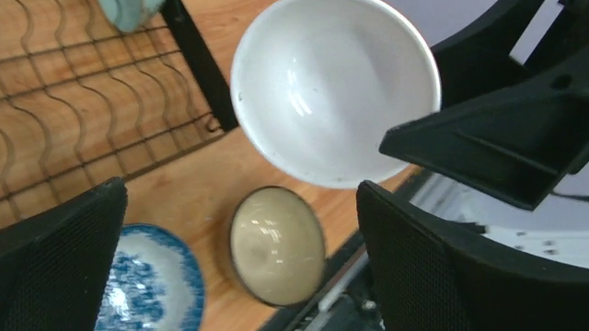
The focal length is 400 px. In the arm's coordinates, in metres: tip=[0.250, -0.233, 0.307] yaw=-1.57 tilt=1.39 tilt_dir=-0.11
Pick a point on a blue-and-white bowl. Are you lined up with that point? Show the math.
Blue-and-white bowl: at (149, 320)
Spot straight below the gripper: (83, 278)
Offset right in the picture ≈ 0.053 m
Offset up in the picture ≈ -0.035 m
Picture right, in the arm's axes = (cos(yaw), sin(yaw)) = (cos(-1.57), sin(-1.57)) = (0.001, -1.000)
Picture up, in the arm's axes = (-sin(yaw), cos(yaw)) = (1.000, 0.001)
Move = offset right × picture right + offset up × picture up = 0.053 × (0.001, -1.000) + (-0.035) × (1.000, 0.001) = (-0.035, -0.053) m
New position = tip + move = (0.250, -0.233) + (-0.035, -0.053) = (0.215, -0.286) m
Distance to move = √((-0.035)² + (-0.053)²) = 0.064 m
Lined up (within 0.02 m)? 0.064 ≥ 0.02, so no
